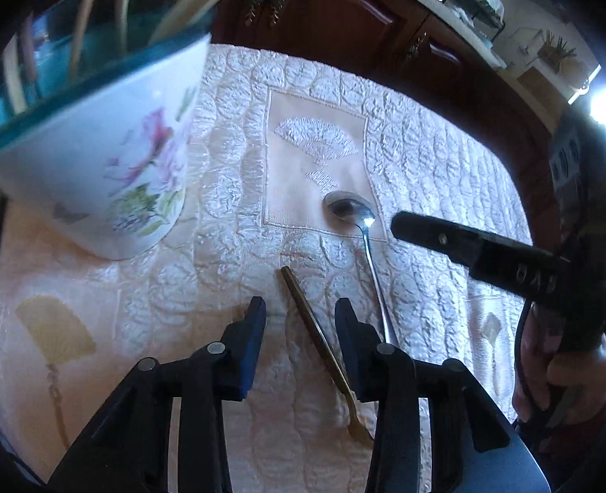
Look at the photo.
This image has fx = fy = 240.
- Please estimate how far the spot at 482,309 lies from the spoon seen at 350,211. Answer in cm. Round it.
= 18
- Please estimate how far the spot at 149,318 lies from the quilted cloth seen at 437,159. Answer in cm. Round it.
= 32
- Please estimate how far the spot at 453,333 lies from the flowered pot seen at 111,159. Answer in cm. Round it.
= 24
